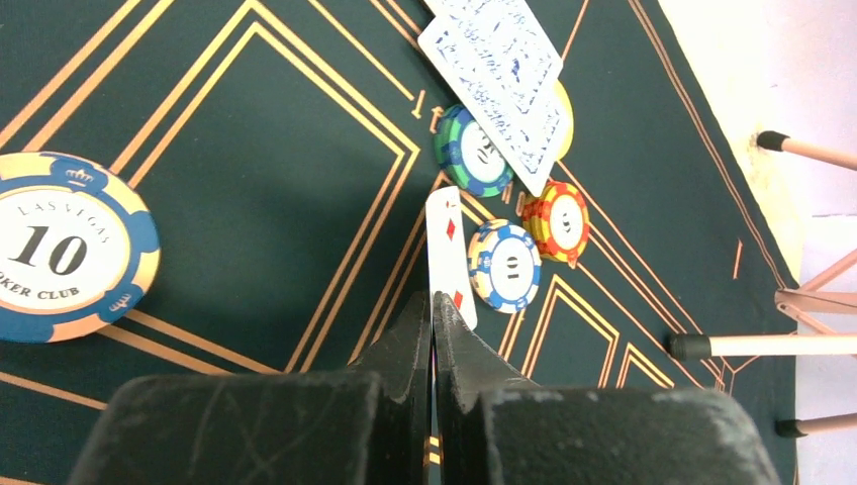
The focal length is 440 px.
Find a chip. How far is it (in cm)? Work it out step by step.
Position in the image: (79, 241)
Opposite edges: (80, 158), (80, 335)
Span in the image = 335 - 158 = 177 px
Real span ≈ 4.0 cm
Depth = focal length * real span / span in the image = 440 * 4.0 / 177 = 9.9 cm
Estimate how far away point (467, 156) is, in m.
0.183
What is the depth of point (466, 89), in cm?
18.4
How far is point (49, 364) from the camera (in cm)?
10.6
